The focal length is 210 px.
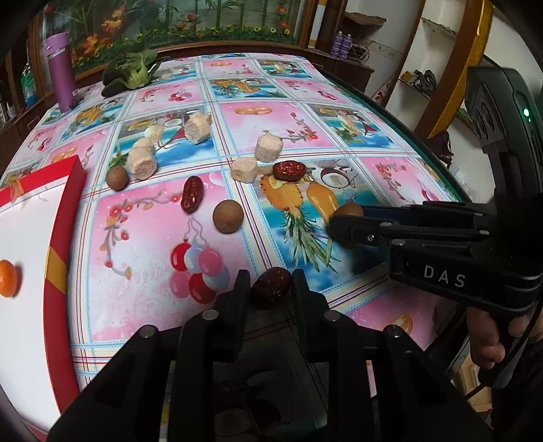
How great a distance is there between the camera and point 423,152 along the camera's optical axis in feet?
0.998

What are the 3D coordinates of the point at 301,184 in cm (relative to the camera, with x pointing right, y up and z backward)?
(3.0, 3.6, -18.7)

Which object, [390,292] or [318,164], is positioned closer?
[390,292]

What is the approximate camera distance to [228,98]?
280 mm

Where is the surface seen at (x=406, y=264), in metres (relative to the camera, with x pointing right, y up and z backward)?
(0.057, -0.017, -0.073)

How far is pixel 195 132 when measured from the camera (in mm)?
193

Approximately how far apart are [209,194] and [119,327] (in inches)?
4.82

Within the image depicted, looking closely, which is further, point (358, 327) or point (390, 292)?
point (390, 292)

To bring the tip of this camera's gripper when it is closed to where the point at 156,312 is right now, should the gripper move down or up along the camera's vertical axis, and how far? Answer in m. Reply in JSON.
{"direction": "down", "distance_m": 0.019}

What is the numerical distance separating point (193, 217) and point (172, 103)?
229 mm

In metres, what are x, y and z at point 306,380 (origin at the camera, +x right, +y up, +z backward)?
(0.021, -0.088, -0.092)

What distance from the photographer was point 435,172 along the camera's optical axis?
26.8cm

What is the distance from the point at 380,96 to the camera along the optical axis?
3.615 feet

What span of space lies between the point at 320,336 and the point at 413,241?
0.190 ft

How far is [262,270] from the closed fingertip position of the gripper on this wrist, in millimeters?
7

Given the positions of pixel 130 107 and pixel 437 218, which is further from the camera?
pixel 130 107

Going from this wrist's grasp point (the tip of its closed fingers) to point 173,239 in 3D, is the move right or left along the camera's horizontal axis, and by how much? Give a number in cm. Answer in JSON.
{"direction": "left", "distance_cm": 6.7}

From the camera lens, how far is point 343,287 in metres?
0.132

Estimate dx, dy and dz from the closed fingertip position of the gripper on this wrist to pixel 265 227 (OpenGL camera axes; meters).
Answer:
(-0.003, 0.032, -0.023)

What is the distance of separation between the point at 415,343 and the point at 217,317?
78 mm

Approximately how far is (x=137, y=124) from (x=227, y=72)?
27.6 centimetres

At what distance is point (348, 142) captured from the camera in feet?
0.828

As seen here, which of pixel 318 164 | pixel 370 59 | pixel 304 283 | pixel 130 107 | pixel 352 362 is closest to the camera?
pixel 352 362

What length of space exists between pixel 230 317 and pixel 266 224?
8.7 centimetres

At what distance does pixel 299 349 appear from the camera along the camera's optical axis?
0.104 metres

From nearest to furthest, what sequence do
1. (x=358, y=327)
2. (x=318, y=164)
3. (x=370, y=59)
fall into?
(x=358, y=327), (x=318, y=164), (x=370, y=59)

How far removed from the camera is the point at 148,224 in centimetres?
14.0
